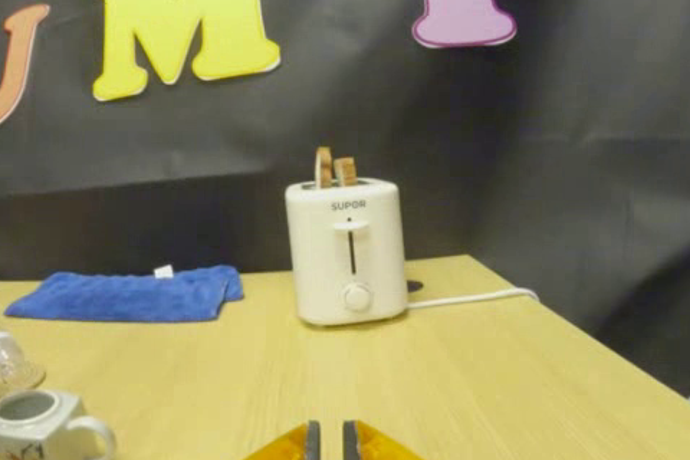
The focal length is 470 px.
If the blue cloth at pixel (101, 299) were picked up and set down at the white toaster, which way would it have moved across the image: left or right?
right

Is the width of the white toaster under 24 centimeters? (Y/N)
Y

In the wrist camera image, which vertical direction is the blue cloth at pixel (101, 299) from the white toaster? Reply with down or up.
down

